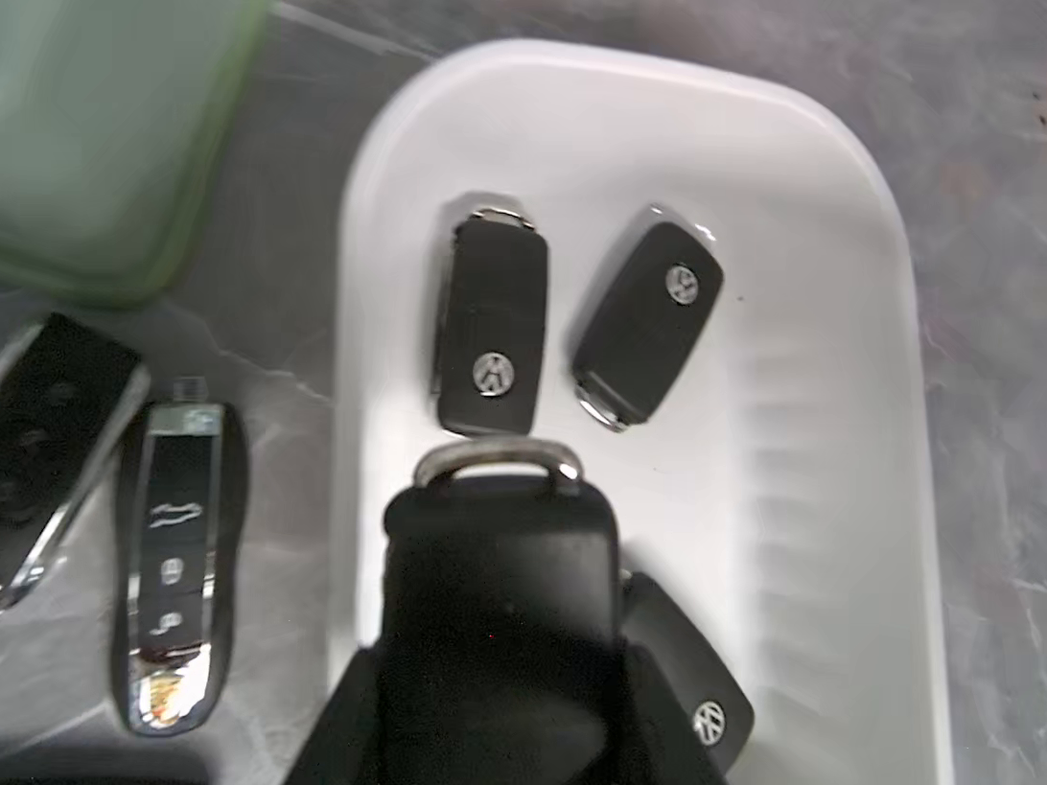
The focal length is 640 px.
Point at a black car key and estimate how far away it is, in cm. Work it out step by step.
Position in the image: (653, 311)
Edges: (593, 415), (697, 240)
Size in the image = √((697 − 593)² + (415 − 240)²) = 204 px
Actual size ≈ 6.7 cm
Distance from the camera = focal length × actual size ÷ size in the image = 640 × 6.7 ÷ 204 = 21.0 cm
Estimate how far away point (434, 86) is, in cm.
14.8
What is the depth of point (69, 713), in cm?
16.5
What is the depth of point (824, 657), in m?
0.21
